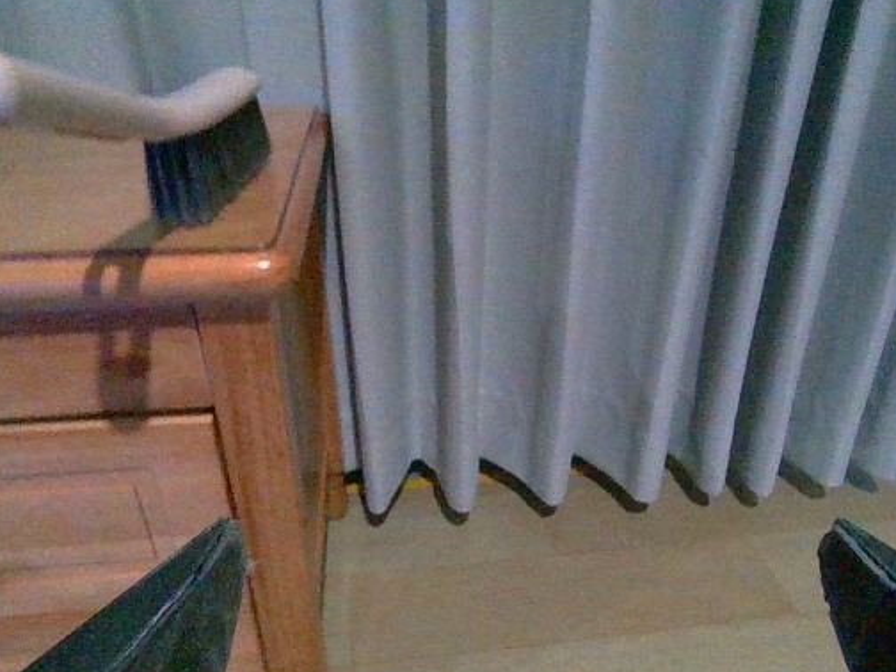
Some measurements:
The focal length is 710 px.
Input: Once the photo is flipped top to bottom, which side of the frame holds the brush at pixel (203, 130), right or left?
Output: left
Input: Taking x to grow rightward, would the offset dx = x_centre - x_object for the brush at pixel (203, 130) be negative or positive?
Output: positive
